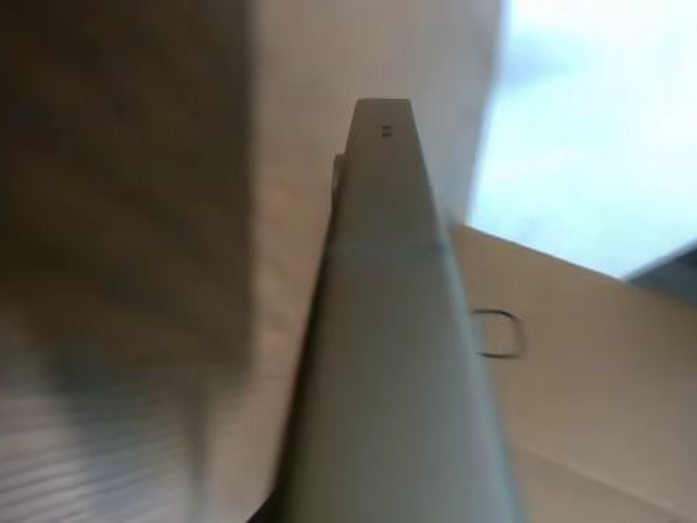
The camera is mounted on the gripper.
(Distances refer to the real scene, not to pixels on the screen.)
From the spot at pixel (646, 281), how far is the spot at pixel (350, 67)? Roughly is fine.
41 inches
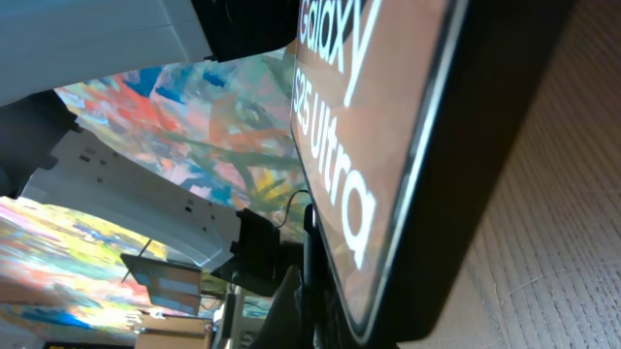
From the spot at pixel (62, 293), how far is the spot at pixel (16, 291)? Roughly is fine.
16 inches
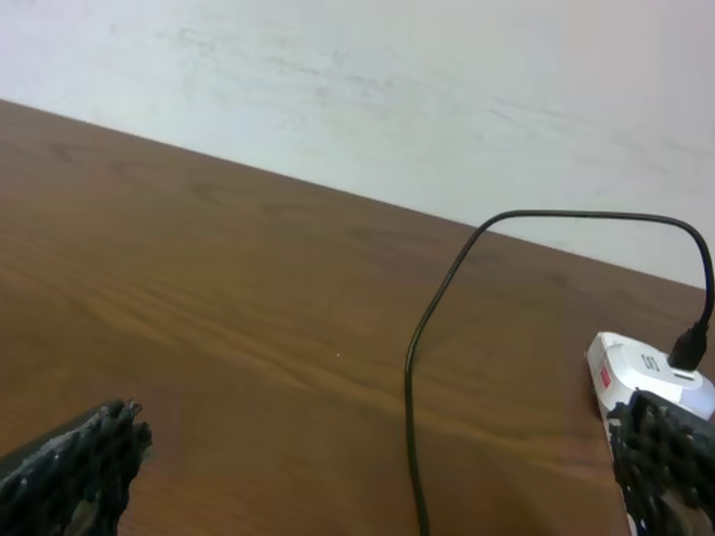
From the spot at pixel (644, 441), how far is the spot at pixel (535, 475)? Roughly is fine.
10 inches
